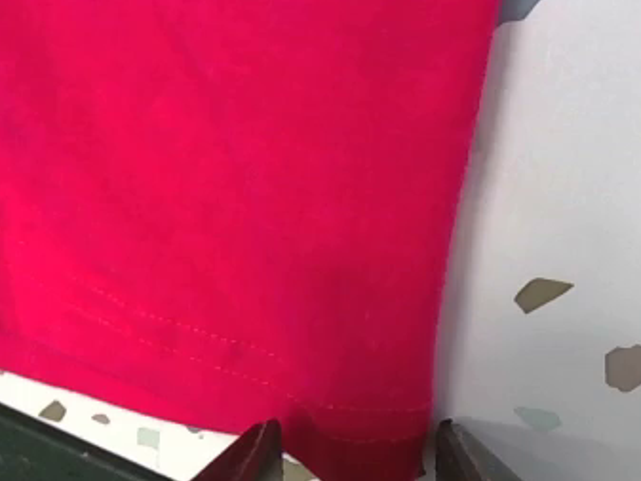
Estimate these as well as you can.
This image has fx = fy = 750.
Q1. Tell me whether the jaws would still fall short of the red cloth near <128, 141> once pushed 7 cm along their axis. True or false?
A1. false

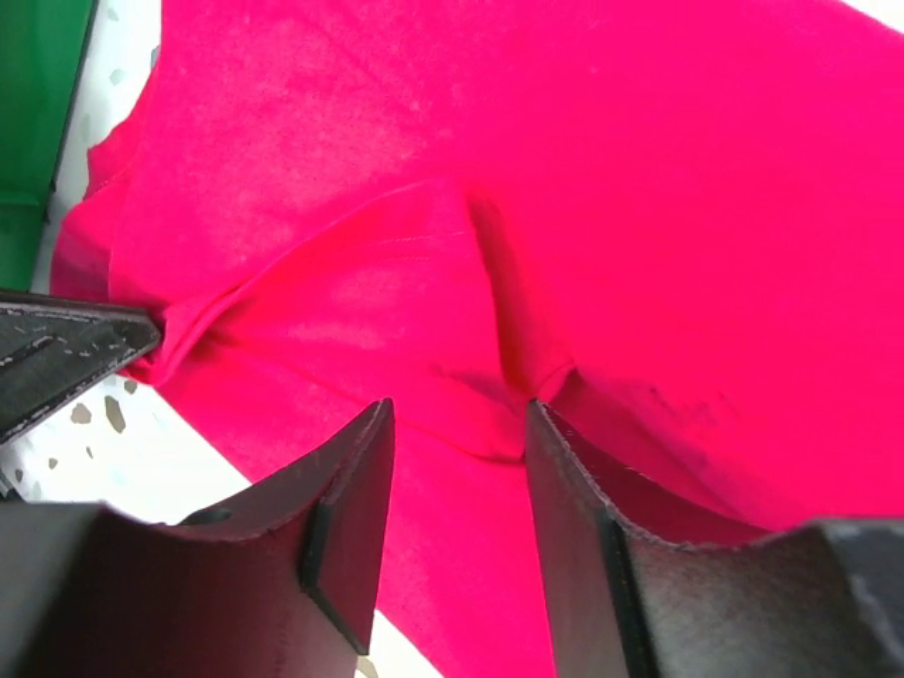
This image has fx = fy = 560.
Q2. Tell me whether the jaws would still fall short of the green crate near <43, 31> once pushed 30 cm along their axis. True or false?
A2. false

